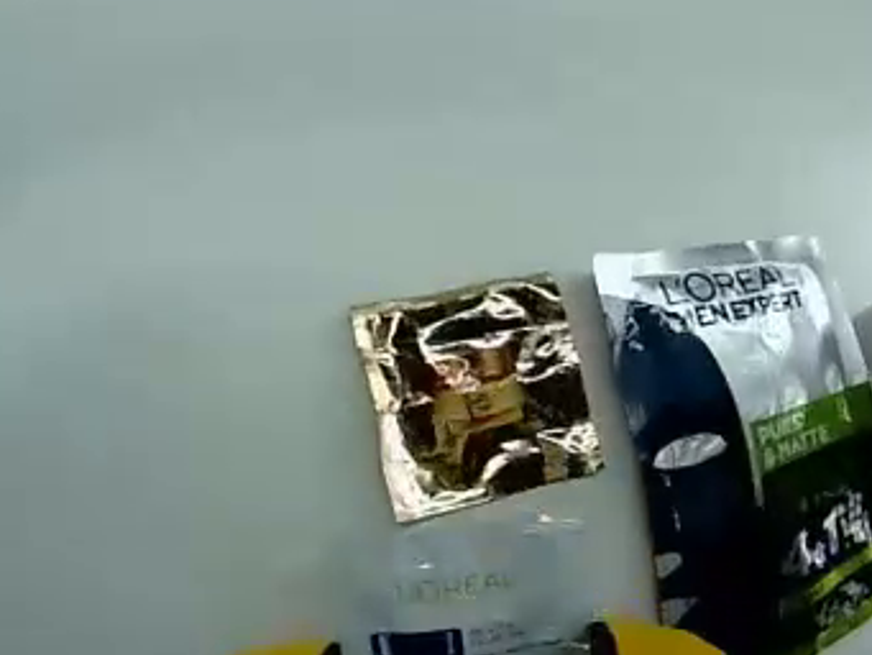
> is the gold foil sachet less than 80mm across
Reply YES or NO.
YES
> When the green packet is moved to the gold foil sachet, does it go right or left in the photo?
left
